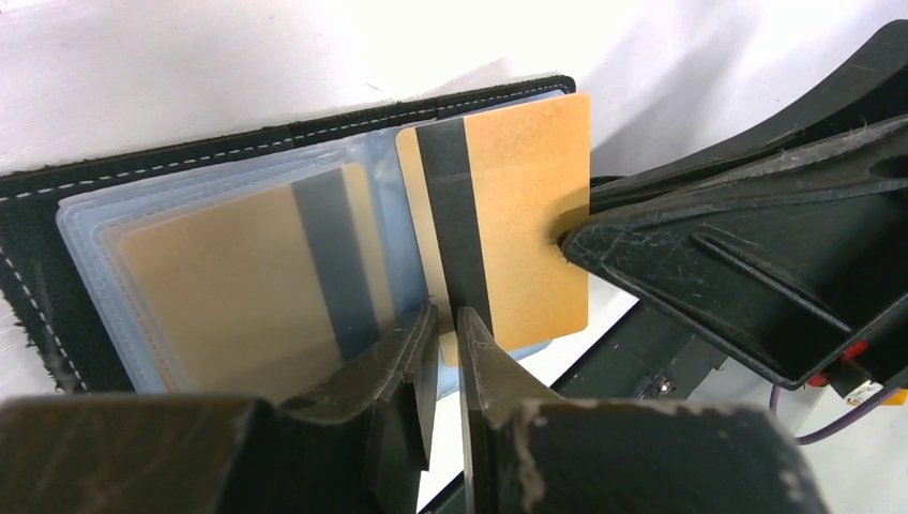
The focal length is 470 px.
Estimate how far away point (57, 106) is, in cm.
8.3
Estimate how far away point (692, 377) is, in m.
0.333
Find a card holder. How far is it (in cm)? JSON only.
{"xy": [45, 291], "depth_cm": 8.6}
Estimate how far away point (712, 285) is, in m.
0.136
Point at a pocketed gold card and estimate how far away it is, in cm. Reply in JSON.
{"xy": [496, 163], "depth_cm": 12.8}
